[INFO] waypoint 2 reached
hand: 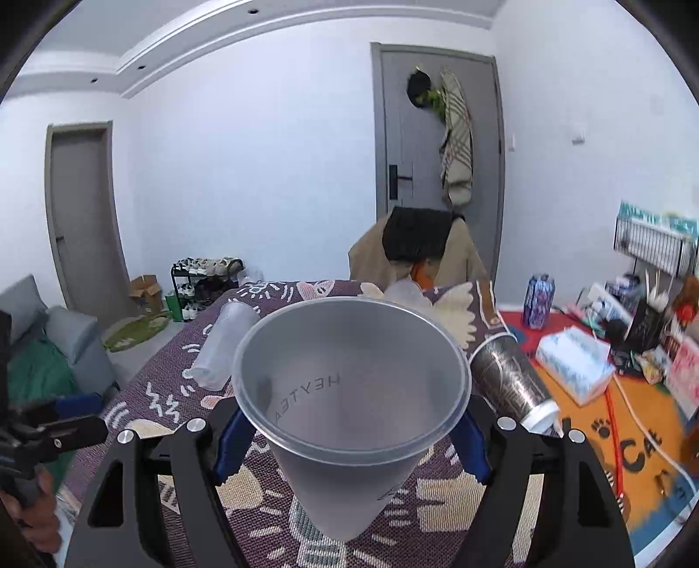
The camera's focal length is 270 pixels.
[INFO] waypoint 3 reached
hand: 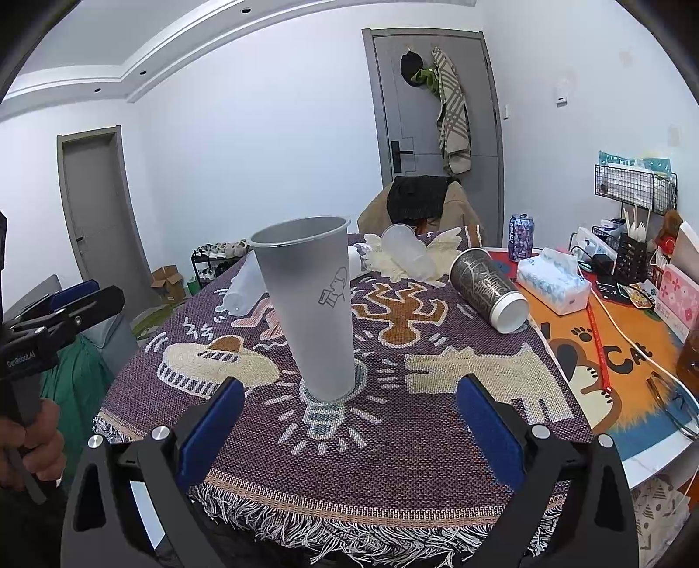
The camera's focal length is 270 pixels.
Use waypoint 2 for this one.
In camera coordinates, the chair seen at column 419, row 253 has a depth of 1.0 m.
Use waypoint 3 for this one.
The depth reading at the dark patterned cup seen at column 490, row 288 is 0.3 m.
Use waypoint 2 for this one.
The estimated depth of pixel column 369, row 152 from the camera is 1.6 m.
